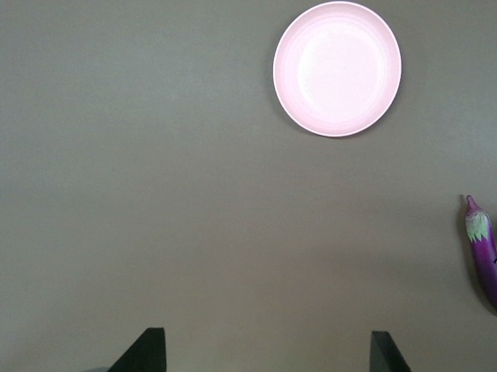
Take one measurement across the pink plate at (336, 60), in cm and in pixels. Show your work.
True size: about 19.8 cm
Edge pixels: (273, 68), (400, 68)
Size in pixels = 400 - 273 = 127 px
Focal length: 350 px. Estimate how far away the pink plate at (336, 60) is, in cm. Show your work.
Distance from the camera = focal length * true size / size in pixels = 350 * 19.8 / 127 = 54.6 cm
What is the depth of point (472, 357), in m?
0.663
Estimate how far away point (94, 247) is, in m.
0.651
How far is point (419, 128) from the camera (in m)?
0.578
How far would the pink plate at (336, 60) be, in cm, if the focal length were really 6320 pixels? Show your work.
Distance from the camera = focal length * true size / size in pixels = 6320 * 19.8 / 127 = 985.3 cm
